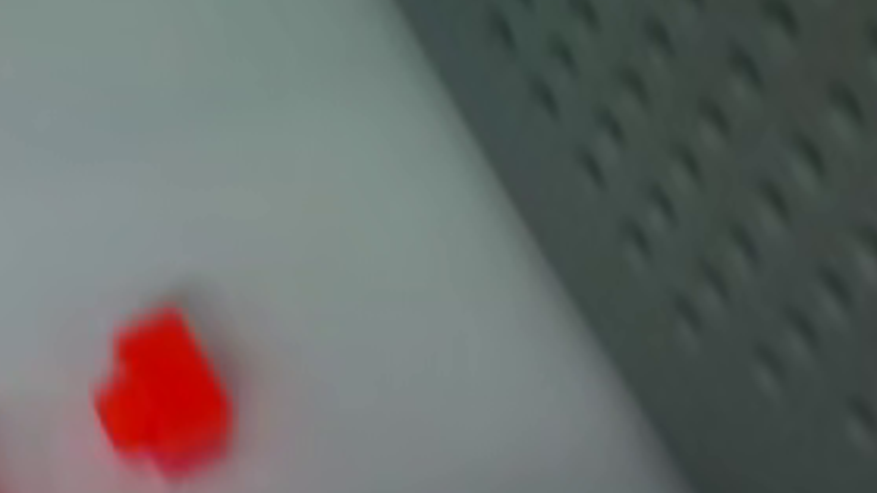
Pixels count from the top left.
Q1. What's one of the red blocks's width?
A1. 17 millimeters or so.

